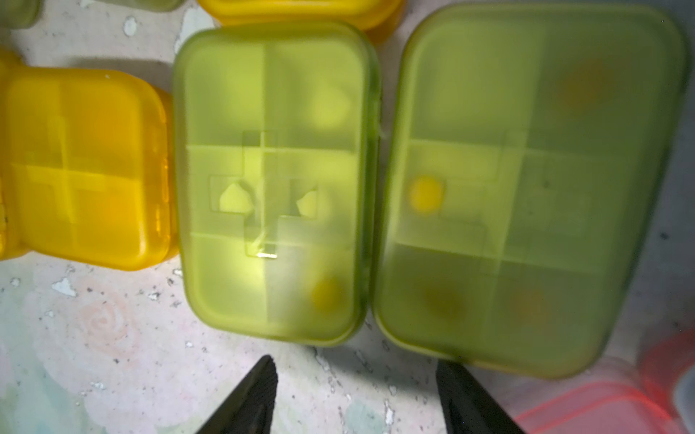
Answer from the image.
> between the pink pillbox @ (602, 409) and the spot at (586, 181) which is further from camera
Format: JSON
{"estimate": "pink pillbox @ (602, 409)"}
> Which is nearer in depth, the spot at (165, 400) or the spot at (71, 237)? Format: JSON
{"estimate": "spot at (71, 237)"}
> I want the one farther from the camera, the spot at (569, 73) or the spot at (141, 201). Format: JSON
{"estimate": "spot at (141, 201)"}
